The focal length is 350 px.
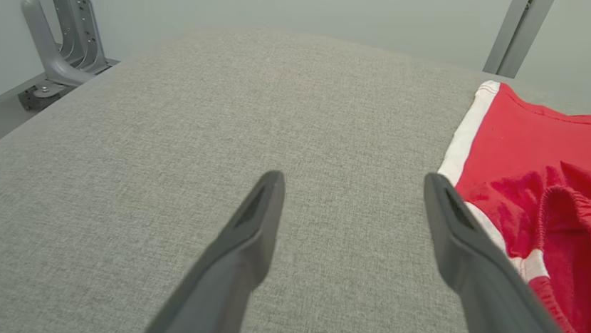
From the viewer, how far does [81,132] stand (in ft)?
0.953

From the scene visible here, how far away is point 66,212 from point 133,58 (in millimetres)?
242

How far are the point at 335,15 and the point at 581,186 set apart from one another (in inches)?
25.81

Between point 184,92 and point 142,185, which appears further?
point 184,92

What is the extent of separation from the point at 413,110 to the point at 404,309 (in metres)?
0.206

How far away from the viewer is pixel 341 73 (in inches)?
15.14

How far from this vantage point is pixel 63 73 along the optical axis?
90.8 cm

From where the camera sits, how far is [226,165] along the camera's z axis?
0.853ft

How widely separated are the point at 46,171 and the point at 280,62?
0.241 m

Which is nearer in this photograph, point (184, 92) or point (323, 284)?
point (323, 284)

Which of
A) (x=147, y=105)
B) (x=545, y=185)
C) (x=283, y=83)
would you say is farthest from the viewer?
(x=283, y=83)

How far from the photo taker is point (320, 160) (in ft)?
0.876

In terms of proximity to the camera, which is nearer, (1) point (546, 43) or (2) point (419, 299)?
(2) point (419, 299)

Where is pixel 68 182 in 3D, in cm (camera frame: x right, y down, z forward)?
(-14.9, 1.1, 24.7)

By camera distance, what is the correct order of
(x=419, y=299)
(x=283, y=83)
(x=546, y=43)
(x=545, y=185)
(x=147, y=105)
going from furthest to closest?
(x=546, y=43) → (x=283, y=83) → (x=147, y=105) → (x=545, y=185) → (x=419, y=299)

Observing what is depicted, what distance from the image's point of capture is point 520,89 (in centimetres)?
40.2

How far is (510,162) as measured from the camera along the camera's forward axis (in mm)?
263

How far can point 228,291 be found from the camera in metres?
0.072

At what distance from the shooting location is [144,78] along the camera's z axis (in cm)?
36.1

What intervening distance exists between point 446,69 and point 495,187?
25.5cm

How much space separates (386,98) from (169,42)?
280mm

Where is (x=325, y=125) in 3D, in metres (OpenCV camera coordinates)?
(0.026, -0.036, 0.300)

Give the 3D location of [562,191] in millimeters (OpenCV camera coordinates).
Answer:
(172, 16, 202)
